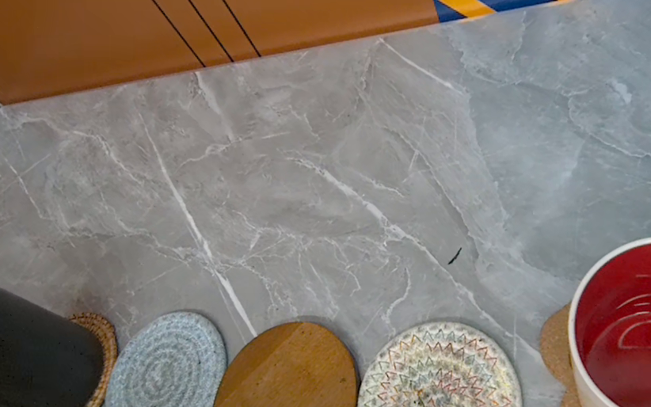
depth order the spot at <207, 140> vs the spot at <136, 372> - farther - The spot at <207, 140>.
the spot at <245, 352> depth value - 39.4 centimetres.
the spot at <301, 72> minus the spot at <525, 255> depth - 20.5 centimetres.
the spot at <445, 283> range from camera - 36.2 centimetres.
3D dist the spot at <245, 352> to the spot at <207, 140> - 23.1 centimetres.
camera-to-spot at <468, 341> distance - 32.4 centimetres.
